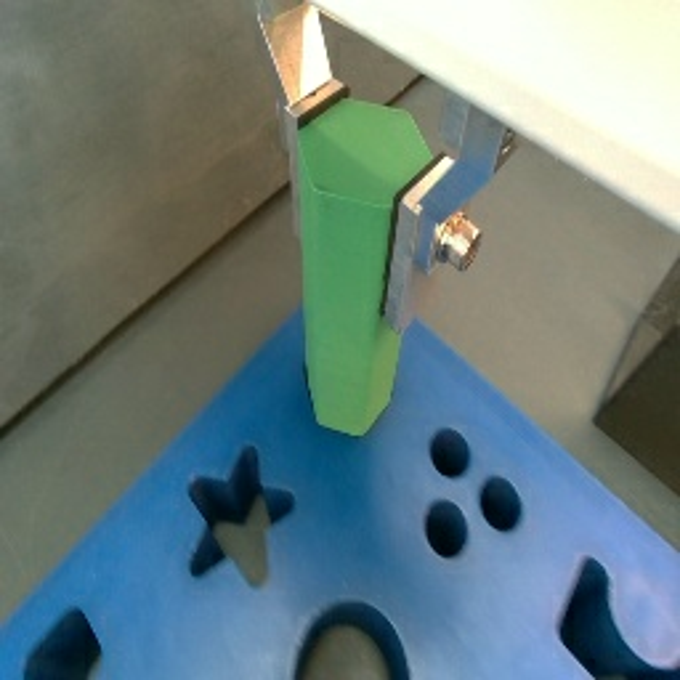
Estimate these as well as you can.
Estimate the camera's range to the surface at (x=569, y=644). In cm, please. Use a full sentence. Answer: The surface at (x=569, y=644) is at a depth of 19.2 centimeters.
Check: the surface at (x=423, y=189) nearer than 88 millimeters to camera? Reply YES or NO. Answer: NO
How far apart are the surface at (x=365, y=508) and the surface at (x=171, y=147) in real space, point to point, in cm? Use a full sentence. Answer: A straight line from the surface at (x=365, y=508) to the surface at (x=171, y=147) would be 22.0 centimeters long.
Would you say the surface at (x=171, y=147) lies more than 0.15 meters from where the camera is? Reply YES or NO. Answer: YES
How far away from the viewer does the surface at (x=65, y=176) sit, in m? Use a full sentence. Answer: The camera is separated from the surface at (x=65, y=176) by 0.245 meters.
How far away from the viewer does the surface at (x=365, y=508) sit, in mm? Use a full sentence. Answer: The surface at (x=365, y=508) sits 177 millimeters from the camera.
